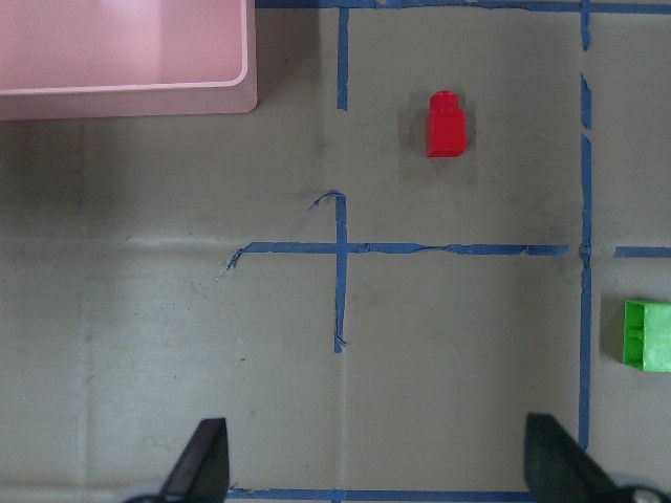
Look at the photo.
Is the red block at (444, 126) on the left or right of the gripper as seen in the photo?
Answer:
Right
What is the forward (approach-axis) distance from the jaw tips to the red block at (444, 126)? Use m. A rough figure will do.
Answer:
0.30 meters
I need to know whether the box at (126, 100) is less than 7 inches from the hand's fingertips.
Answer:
No
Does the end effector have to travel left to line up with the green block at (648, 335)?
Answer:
No
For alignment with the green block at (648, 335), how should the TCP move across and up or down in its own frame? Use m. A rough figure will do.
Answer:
Right by 0.27 meters, down by 0.05 meters
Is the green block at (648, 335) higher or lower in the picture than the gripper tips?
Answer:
Higher
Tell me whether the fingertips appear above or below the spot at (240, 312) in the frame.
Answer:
Below
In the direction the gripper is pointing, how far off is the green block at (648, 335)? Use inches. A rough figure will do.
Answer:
11 inches
